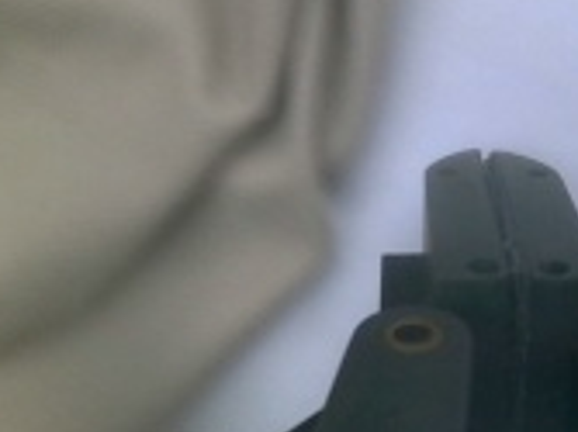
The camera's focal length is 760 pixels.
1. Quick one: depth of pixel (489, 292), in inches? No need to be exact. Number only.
3
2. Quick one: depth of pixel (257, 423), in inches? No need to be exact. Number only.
4
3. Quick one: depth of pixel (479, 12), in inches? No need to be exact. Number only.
5
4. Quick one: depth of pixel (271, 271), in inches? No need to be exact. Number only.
4
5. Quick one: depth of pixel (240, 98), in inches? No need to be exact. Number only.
4
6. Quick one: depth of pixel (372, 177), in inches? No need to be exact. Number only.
4
